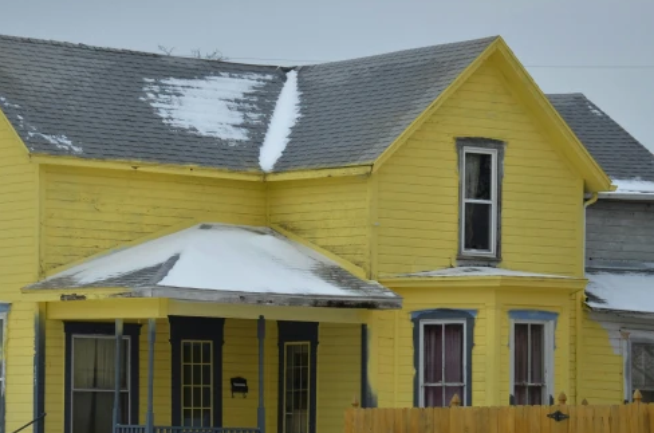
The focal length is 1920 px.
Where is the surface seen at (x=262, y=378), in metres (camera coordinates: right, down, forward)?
(-0.97, 2.41, 28.47)

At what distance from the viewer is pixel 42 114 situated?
3007 centimetres

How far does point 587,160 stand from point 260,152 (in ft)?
17.7

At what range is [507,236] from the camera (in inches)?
1224

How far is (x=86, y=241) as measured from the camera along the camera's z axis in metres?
29.6

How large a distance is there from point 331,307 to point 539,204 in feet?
16.0

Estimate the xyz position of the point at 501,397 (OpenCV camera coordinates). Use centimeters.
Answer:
(268, 277, 2942)

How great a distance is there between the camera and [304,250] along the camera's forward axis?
3057 centimetres

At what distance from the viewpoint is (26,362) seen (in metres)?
29.3

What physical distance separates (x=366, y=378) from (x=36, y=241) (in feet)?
17.9

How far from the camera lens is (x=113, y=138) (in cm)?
3025

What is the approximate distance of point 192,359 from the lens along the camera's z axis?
99.9 ft

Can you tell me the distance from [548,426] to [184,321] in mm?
9214

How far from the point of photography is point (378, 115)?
101 ft

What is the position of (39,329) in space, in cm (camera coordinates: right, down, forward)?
(-436, 171, 2899)

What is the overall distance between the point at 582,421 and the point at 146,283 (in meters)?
7.63

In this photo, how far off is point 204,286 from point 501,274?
15.7 ft

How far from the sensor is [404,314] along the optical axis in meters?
29.9
